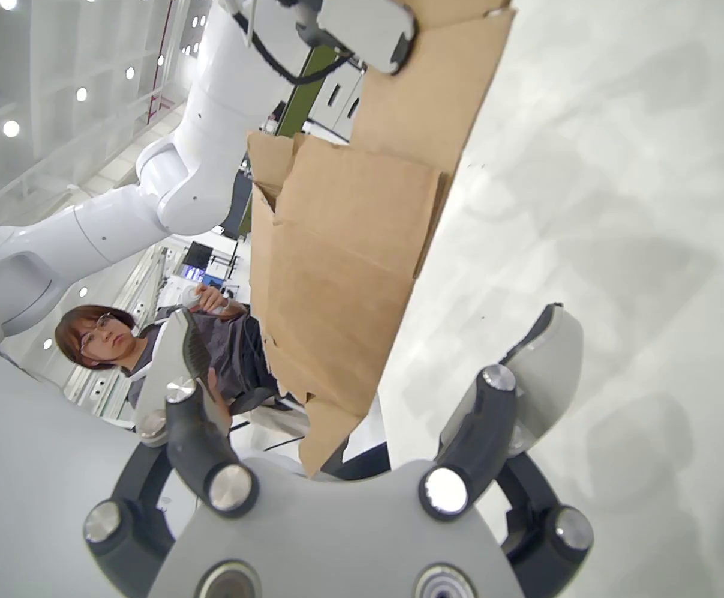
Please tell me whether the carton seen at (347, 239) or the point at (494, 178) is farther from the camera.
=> point at (494, 178)
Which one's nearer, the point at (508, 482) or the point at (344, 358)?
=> point at (508, 482)
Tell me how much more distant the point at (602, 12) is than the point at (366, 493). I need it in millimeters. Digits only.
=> 163
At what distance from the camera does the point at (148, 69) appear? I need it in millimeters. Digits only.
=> 4952
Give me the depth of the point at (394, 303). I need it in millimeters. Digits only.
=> 112
